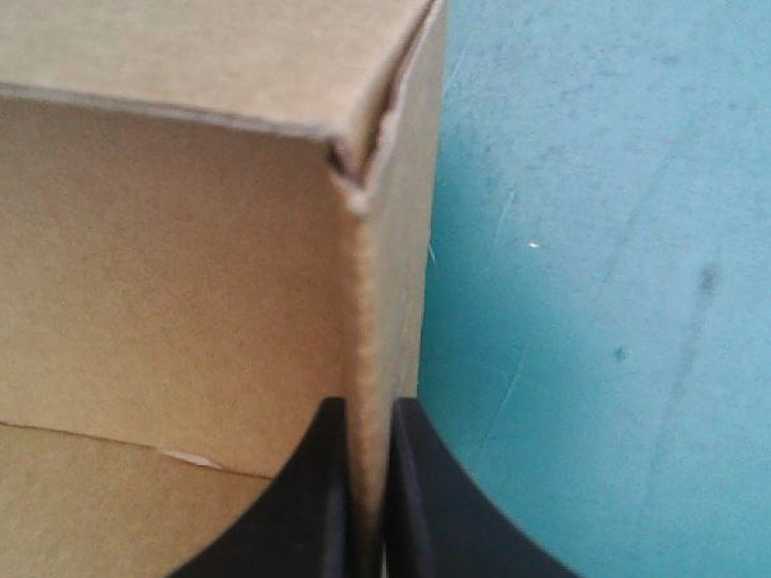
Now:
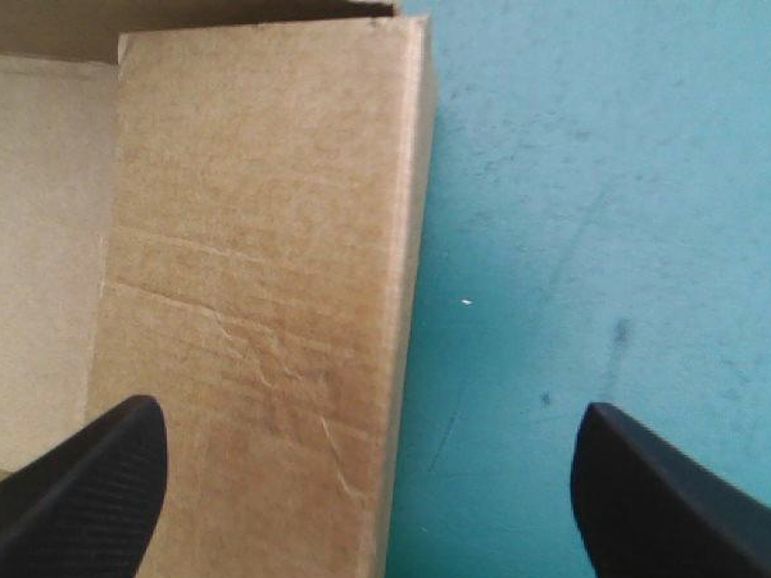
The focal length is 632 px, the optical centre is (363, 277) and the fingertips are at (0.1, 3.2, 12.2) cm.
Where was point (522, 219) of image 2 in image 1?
[599, 153]
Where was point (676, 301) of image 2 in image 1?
out of view
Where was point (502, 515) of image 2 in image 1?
[563, 484]
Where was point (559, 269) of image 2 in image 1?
[639, 208]
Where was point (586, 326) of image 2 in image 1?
[668, 272]
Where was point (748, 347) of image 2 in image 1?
out of view
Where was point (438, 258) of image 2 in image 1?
[505, 199]
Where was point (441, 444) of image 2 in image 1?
[497, 404]
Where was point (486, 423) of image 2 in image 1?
[549, 382]
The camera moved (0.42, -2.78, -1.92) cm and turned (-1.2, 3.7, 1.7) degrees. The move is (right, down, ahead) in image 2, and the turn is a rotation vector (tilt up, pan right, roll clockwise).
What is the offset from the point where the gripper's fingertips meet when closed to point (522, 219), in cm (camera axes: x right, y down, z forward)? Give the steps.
In image 1: (599, 153)
Lens distortion: small
With the camera's turn undone = (599, 153) rotated by (1.2, -3.7, -1.7) degrees = (551, 136)
Parallax in y = 136 - 219 = -83 px
Pixels from centre = 136 - 277 = -141 px
Depth = (focal length * move down - pixels from centre * move ahead) / parallax = (632 * (-2.78) - (-141) * (-1.92)) / (-83) = (-1756.96 - 270.72) / (-83) = -2027.68 / (-83) = 24.4 cm
Right of the camera = (x - centre x) * depth / focal length = (522 - 363) * 24.4 / 632 = 6.1 cm
Down from the camera = (y - centre y) * depth / focal length = (219 - 277) * 24.4 / 632 = -2.2 cm
Offset = (right, down, depth) - fingertips = (6.1, -2.2, 24.4) - (0.1, 3.2, 12.2) = (6.0, -5.4, 12.2) cm
Between the fingers? no
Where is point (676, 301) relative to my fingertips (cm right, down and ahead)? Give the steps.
In image 1: out of view, so can't triangulate
Estimated depth ~ 23.9 cm
Right of the camera = (x - centre x) * depth / focal length = (676 - 363) * 23.9 / 632 = 11.8 cm
Down from the camera = (y - centre y) * depth / focal length = (301 - 277) * 23.9 / 632 = 0.9 cm
Offset = (right, down, depth) - fingertips = (11.8, 0.9, 23.9) - (0.1, 3.2, 12.2) = (11.7, -2.3, 11.7) cm
Between the fingers? no
